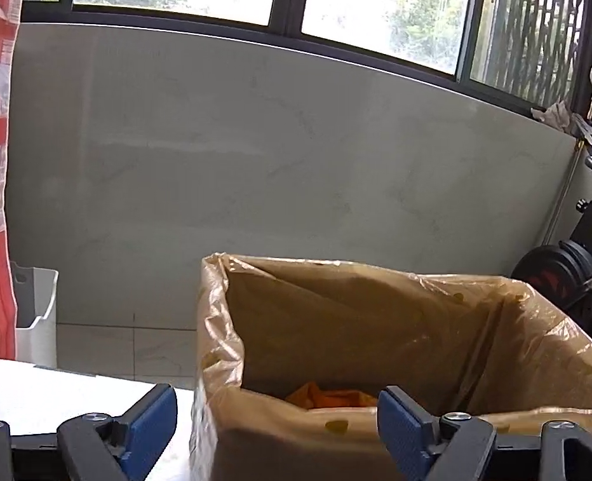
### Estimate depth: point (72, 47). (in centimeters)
123.4 cm

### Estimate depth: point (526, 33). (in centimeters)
189.9 cm

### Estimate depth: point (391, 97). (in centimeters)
159.3 cm

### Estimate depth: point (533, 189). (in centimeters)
190.8 cm

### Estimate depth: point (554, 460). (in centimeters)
7.3 cm

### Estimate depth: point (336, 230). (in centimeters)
171.3 cm

